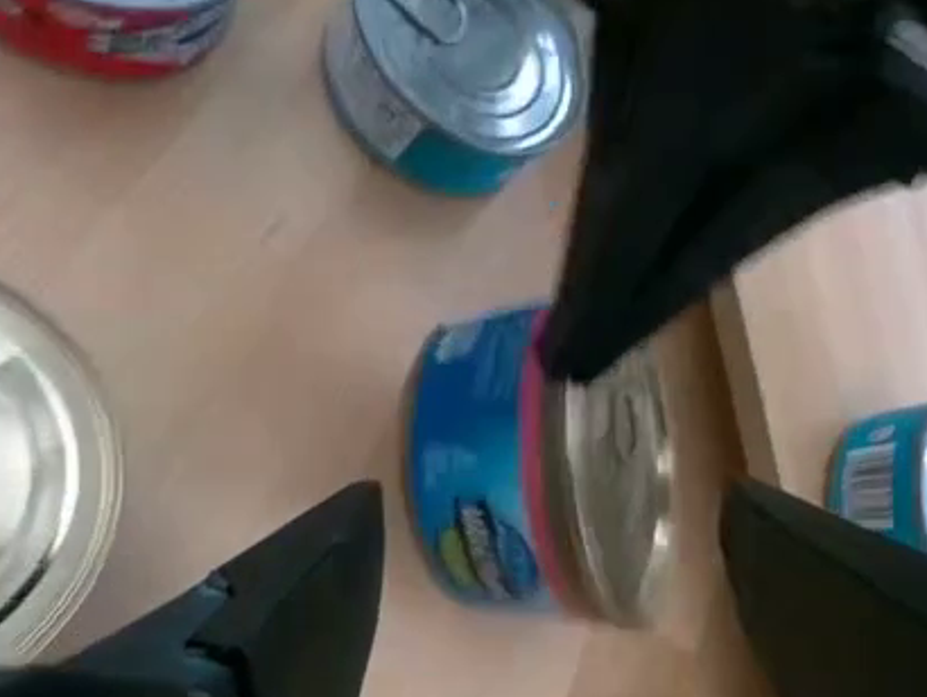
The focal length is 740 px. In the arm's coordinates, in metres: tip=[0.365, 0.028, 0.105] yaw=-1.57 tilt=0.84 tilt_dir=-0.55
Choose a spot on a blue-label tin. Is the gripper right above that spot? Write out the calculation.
Blue-label tin: pixel (534, 487)
Going straight down, the gripper lands at: (303, 572)
Gap right in the picture ≈ 0.024 m
Gap up in the picture ≈ 0.012 m
Picture right, in the arm's axes = (cos(yaw), sin(yaw)) = (cos(-1.57), sin(-1.57)) = (0.001, -1.000)
Picture up, in the arm's axes = (-sin(yaw), cos(yaw)) = (1.000, 0.001)
Move = gap right × picture right + gap up × picture up = 0.024 × (0.001, -1.000) + 0.012 × (1.000, 0.001) = (0.012, -0.024) m
New position = tip + move = (0.365, 0.028) + (0.012, -0.024) = (0.377, 0.004) m
Length of the move = √(0.012² + (-0.024)²) = 0.027 m
Lined up (within 0.02 m)? 0.027 ≥ 0.02, so no
